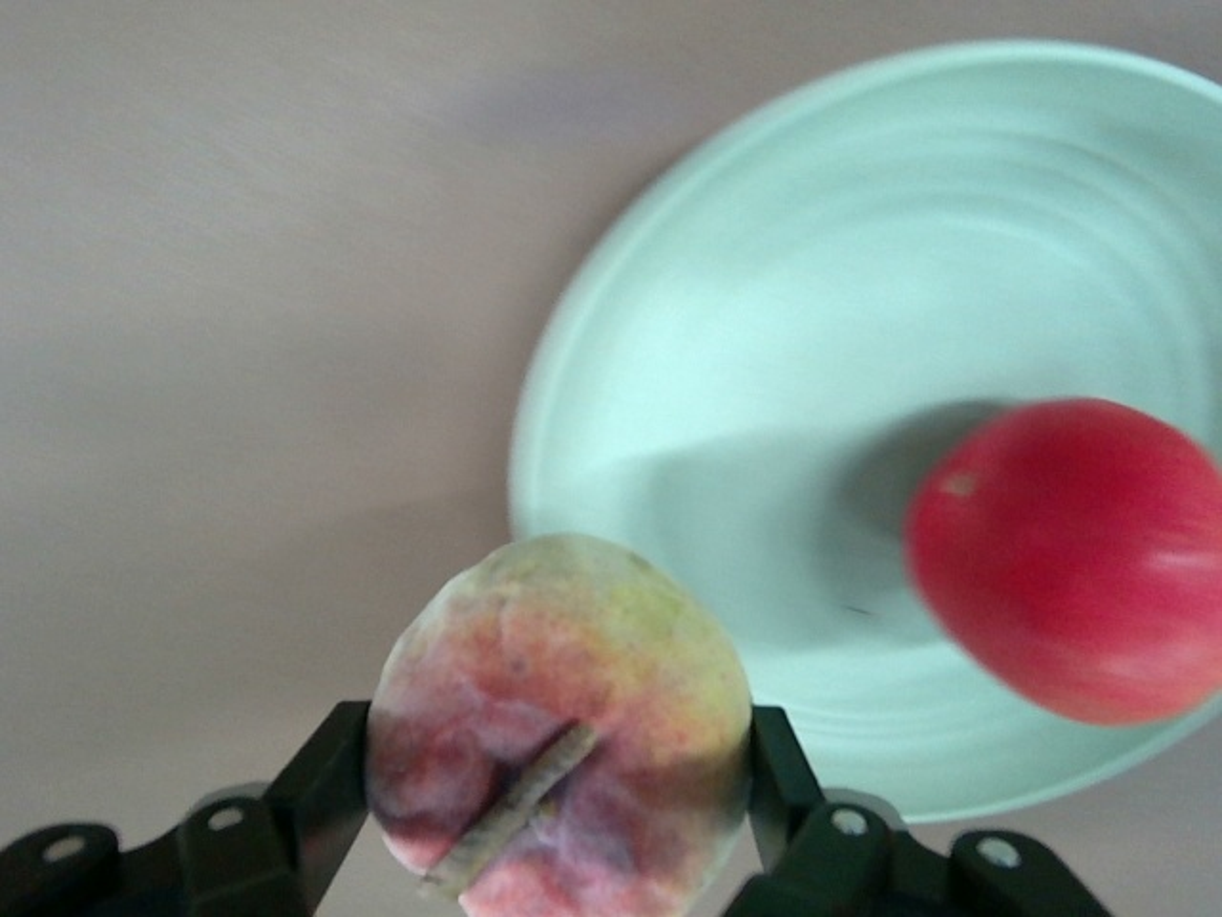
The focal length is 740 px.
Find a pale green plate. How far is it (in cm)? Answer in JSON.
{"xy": [948, 234], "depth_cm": 19.3}
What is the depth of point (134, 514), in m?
0.238
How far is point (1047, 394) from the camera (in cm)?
20.9
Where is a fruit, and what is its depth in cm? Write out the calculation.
Pixel: (558, 658)
Edge pixels: (369, 725), (747, 725)
Size in the image = 747 - 369 = 378 px
Real size ~ 7.1 cm
Distance = focal length * real size / size in the image = 740 * 7.1 / 378 = 13.9 cm
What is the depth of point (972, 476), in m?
0.189
